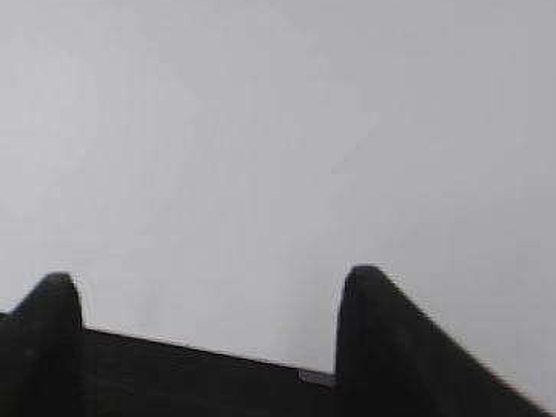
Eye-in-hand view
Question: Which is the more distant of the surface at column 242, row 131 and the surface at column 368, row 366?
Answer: surface at column 242, row 131

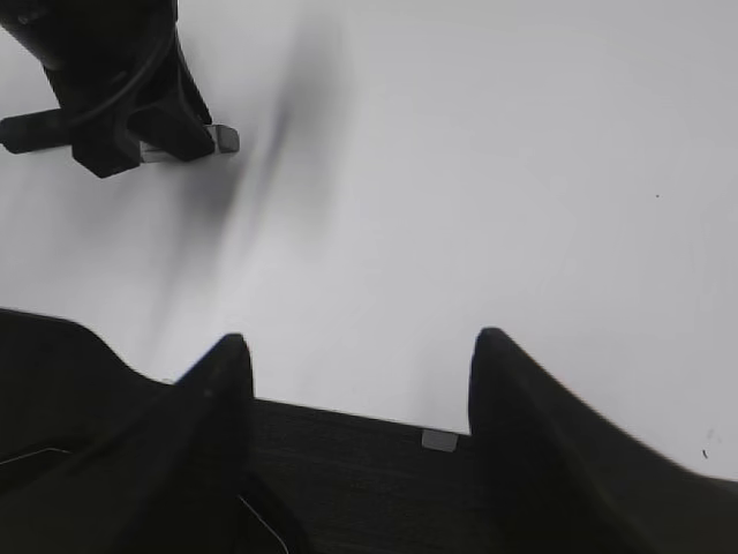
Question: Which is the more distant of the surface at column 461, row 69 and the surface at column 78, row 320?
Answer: surface at column 461, row 69

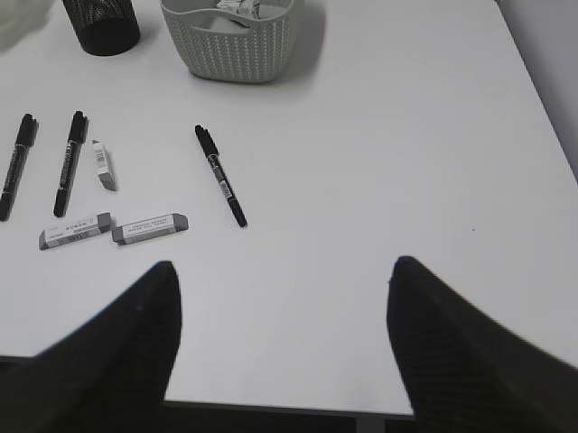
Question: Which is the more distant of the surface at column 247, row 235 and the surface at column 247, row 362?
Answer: surface at column 247, row 235

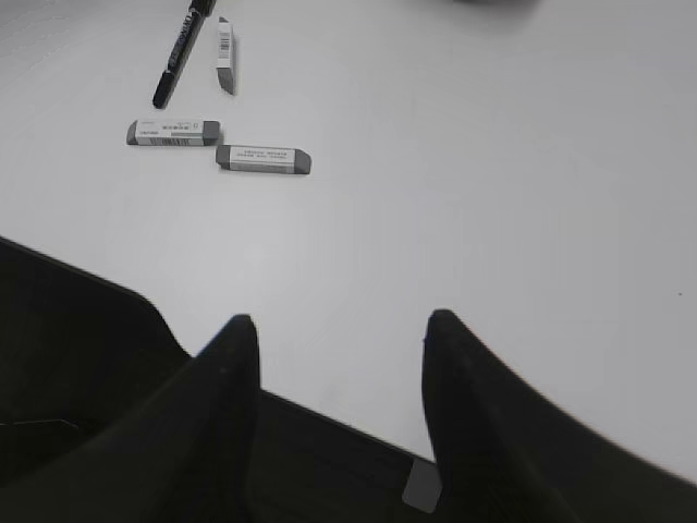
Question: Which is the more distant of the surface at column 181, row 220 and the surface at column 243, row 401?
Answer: surface at column 181, row 220

